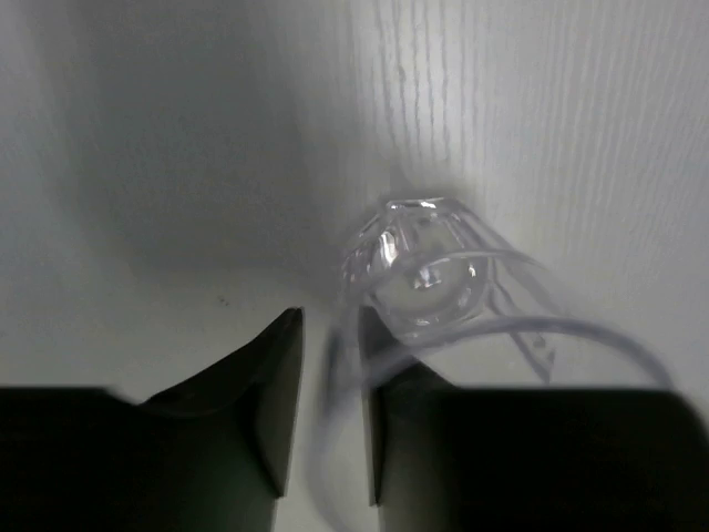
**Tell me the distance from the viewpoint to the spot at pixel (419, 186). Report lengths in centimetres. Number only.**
16.2

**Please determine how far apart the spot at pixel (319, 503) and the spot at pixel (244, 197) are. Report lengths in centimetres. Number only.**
18.1

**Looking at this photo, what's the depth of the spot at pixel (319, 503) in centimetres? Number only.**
24.4

